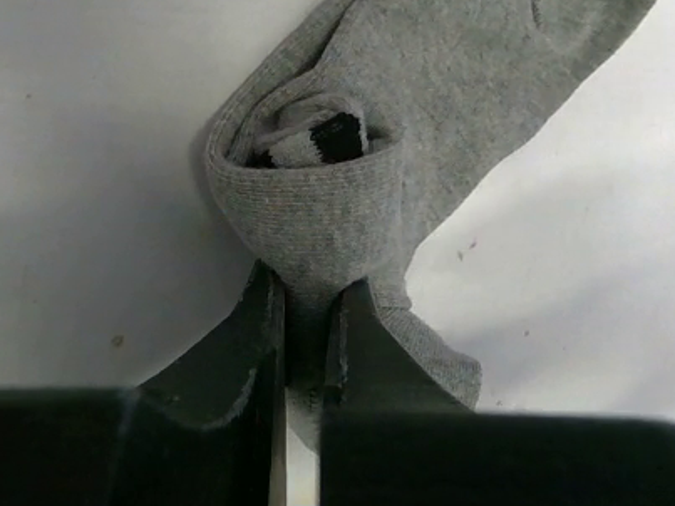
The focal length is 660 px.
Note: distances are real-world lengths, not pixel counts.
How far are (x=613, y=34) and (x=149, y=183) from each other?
0.146m

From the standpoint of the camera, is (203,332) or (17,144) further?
(203,332)

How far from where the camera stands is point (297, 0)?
0.144m

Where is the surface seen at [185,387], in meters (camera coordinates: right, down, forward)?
(-0.018, 0.016, 0.081)

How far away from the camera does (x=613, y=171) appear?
0.892 feet

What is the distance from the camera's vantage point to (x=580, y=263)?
0.920 feet

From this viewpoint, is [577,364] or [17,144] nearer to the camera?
[17,144]

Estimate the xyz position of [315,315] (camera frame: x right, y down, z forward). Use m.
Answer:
(-0.004, 0.010, 0.110)

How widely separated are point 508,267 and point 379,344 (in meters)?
0.157

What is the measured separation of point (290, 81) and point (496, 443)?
0.410 ft

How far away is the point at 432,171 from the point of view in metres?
0.177

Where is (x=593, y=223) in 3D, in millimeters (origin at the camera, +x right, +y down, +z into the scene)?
(109, -13, 276)

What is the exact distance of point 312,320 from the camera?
108 mm

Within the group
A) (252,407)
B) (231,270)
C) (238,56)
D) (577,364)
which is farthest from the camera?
(577,364)

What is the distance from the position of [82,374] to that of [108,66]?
0.067 meters

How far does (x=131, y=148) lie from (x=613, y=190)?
216 mm

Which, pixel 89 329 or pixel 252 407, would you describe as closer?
pixel 252 407

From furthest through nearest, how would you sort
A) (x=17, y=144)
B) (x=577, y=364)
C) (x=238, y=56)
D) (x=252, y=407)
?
(x=577, y=364), (x=238, y=56), (x=17, y=144), (x=252, y=407)

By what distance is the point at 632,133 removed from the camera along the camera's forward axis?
0.885ft

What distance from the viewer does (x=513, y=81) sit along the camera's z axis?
0.601 ft

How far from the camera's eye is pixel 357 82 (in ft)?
0.496

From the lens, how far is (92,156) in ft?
0.422

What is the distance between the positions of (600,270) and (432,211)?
5.81 inches
